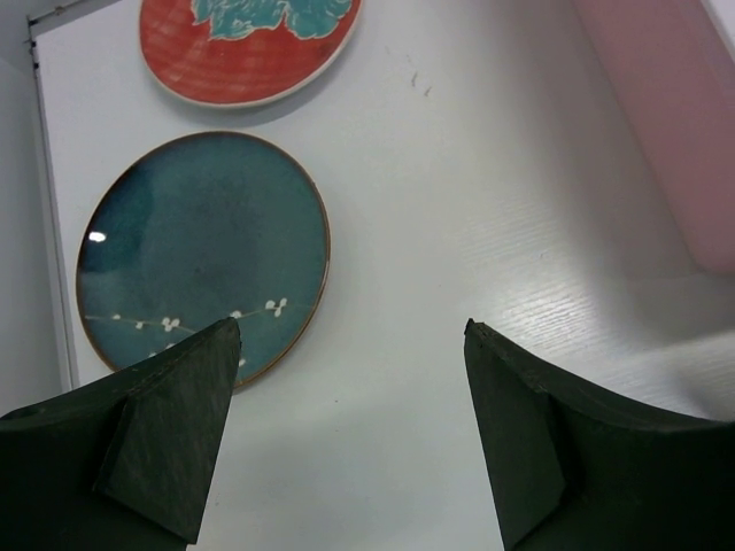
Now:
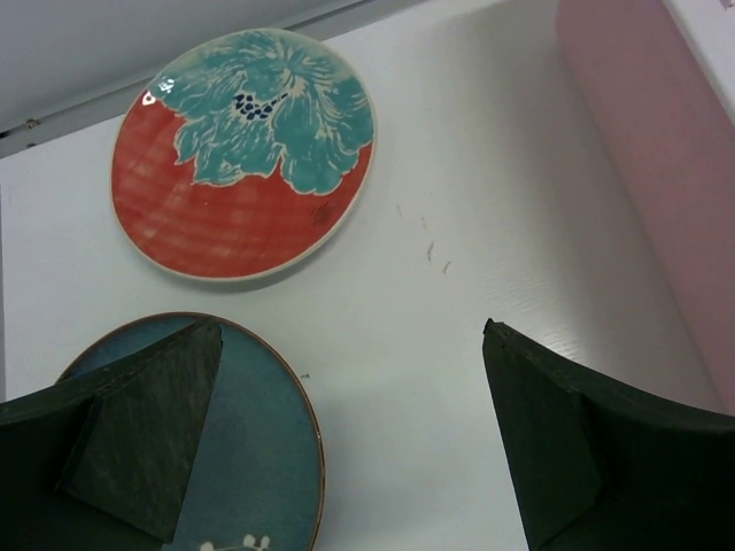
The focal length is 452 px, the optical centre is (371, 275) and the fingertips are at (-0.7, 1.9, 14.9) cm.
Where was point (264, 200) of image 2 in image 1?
[272, 47]
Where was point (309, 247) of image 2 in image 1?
[310, 74]
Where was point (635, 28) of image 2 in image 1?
out of view
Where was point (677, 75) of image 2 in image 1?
out of view
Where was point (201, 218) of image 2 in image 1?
[219, 65]
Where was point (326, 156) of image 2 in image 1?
[324, 7]
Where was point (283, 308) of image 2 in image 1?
[291, 128]
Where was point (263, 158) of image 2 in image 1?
[270, 14]
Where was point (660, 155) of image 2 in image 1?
out of view
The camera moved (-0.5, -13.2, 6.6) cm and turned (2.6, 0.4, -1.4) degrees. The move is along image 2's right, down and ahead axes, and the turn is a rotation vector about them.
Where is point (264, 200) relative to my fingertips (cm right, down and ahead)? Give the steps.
Same point in image 1: (272, 47)
Lens distortion: small
Corrected for the turn = (272, 47) rotated by (-2.6, -0.4, 1.4) degrees = (276, 70)
Shift in y = 70 − 200 = -130 px
Pixels from centre = 70 − 275 = -205 px
Depth = (focal length × move down − pixels from centre × move ahead) ÷ shift = (452 × (-13.2) − (-205) × 6.6) ÷ (-130) = (-5966.4 − (-1353)) ÷ (-130) = -4613.4 ÷ (-130) = 35.5 cm
Right of the camera = (x − centre x) × depth ÷ focal length = (264 − 371) × 35.5 ÷ 452 = -8.4 cm
Down from the camera = (y − centre y) × depth ÷ focal length = (200 − 275) × 35.5 ÷ 452 = -5.9 cm
From the fingertips = (right, down, depth) − fingertips = (-8.4, -5.9, 35.5) − (-0.7, 1.9, 14.9) = (-7.7, -7.8, 20.6) cm
Would the fingertips close on that exact spot? no
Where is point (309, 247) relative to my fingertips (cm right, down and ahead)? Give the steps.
Same point in image 1: (310, 74)
Lens distortion: small
Corrected for the turn = (310, 74) rotated by (-2.6, -0.4, 1.4) degrees = (313, 96)
Shift in y = 96 − 247 = -151 px
Pixels from centre = 96 − 275 = -179 px
Depth = (focal length × move down − pixels from centre × move ahead) ÷ shift = (452 × (-13.2) − (-179) × 6.6) ÷ (-151) = (-5966.4 − (-1181.4)) ÷ (-151) = -4785 ÷ (-151) = 31.7 cm
Right of the camera = (x − centre x) × depth ÷ focal length = (309 − 371) × 31.7 ÷ 452 = -4.3 cm
Down from the camera = (y − centre y) × depth ÷ focal length = (247 − 275) × 31.7 ÷ 452 = -2.0 cm
From the fingertips = (right, down, depth) − fingertips = (-4.3, -2.0, 31.7) − (-0.7, 1.9, 14.9) = (-3.6, -3.9, 16.8) cm
Would the fingertips close on that exact spot? no
